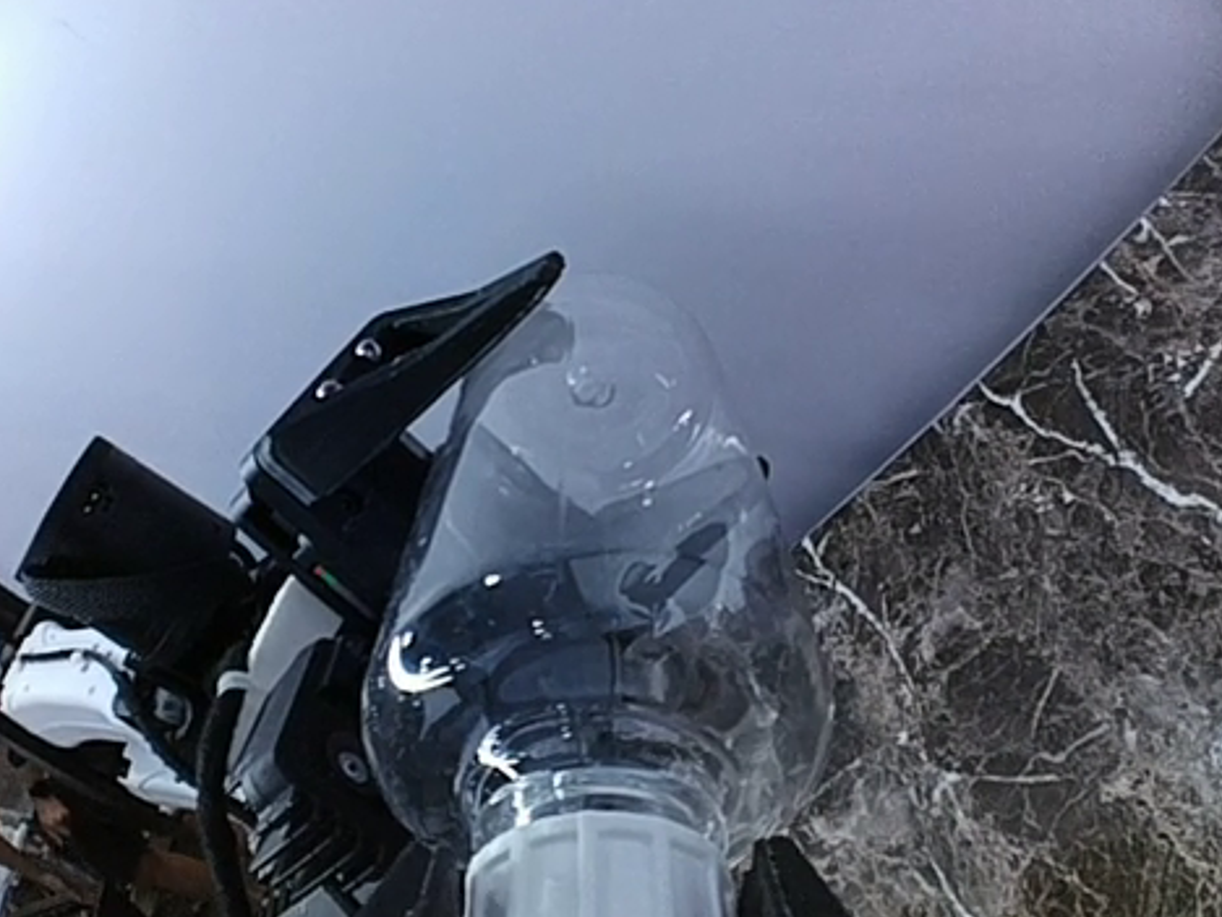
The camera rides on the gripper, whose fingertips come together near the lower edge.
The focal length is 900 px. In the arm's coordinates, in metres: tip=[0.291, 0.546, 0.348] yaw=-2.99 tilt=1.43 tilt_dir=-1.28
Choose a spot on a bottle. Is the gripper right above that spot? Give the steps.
Bottle: at (599, 709)
Spot straight below the gripper: (603, 879)
Error right in the image: about 0.012 m
Error up in the image: about 0.013 m
Image right, in the arm's axes = (cos(yaw), sin(yaw)) = (cos(-2.99), sin(-2.99)) = (-0.989, -0.151)
Image up, in the arm's axes = (-sin(yaw), cos(yaw)) = (0.151, -0.989)
Move = error right * image right + error up * image up = 0.012 * (-0.989, -0.151) + 0.013 * (0.151, -0.989) = (-0.010, -0.015) m
Target = tip + move = (0.291, 0.546) + (-0.010, -0.015) = (0.281, 0.531) m
Distance to move = sqrt((-0.010)^2 + (-0.015)^2) = 0.018 m
Lined up (within 0.02 m)? 0.018 < 0.02, so yes
